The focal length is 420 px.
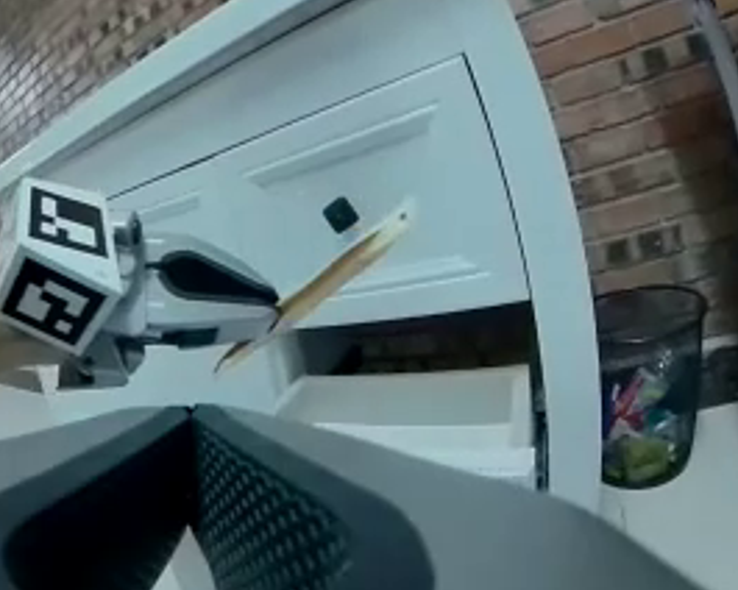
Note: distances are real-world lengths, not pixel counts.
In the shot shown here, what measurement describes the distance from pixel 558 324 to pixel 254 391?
13.60 inches

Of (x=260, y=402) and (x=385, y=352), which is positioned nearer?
(x=260, y=402)

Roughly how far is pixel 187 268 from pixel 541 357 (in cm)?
32.5

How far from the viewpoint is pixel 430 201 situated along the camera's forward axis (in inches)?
15.62

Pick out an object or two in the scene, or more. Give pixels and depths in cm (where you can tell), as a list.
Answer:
- drawer (427, 402): 48.1 cm
- waste bin (647, 382)
- packet (332, 268)

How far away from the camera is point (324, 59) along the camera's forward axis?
1.245 feet

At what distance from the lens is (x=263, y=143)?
0.421m

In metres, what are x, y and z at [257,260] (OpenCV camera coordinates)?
(-0.123, -0.038, 0.470)

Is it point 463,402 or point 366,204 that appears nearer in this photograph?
point 366,204

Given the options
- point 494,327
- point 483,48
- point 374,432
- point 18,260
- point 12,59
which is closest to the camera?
point 18,260

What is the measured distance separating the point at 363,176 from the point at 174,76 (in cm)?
24.4

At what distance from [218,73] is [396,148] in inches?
8.79

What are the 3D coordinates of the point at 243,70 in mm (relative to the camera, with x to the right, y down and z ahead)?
(-123, -244, 404)

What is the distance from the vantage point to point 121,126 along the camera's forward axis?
472mm

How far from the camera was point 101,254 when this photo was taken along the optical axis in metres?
0.207

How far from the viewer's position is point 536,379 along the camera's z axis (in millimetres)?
455

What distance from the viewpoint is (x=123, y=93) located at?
42.1 centimetres

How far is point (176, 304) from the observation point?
0.263 metres
